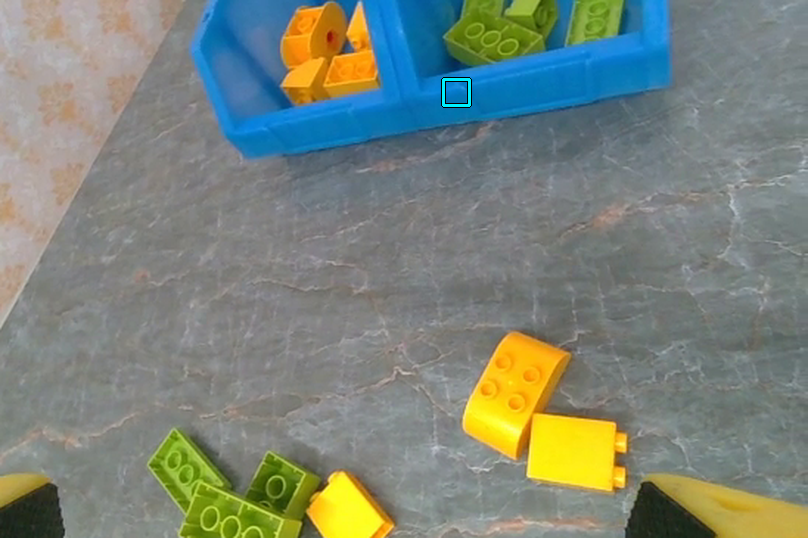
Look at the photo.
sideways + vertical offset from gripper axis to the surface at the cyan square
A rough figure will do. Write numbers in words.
Right: seventy-one millimetres, up: twenty-three millimetres

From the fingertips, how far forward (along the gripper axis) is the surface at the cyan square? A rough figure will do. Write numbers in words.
Three hundred nine millimetres

